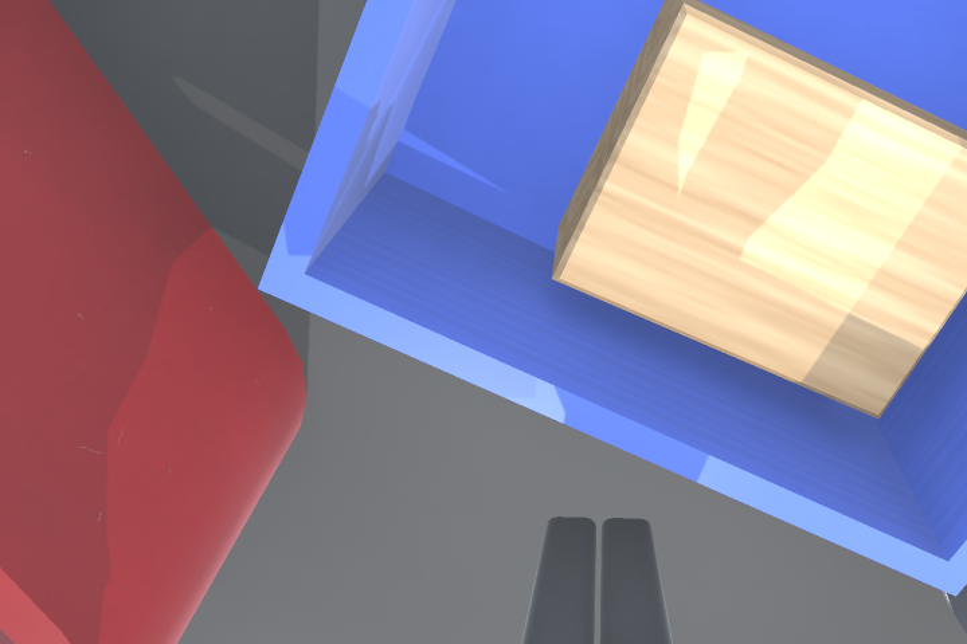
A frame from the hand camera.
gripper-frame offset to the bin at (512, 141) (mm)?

Left 16 mm / up 53 mm / forward 47 mm.

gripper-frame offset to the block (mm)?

Right 27 mm / up 49 mm / forward 19 mm.

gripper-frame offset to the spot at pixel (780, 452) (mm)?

Right 28 mm / up 13 mm / forward 8 mm.

